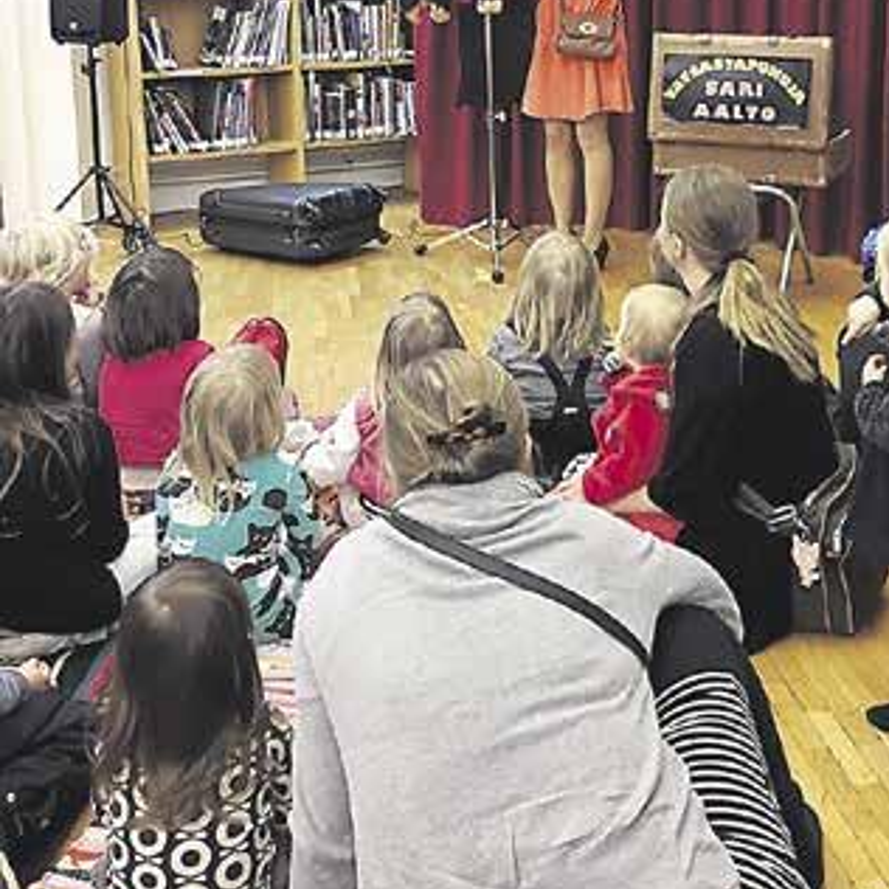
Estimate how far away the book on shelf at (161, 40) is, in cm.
673.8
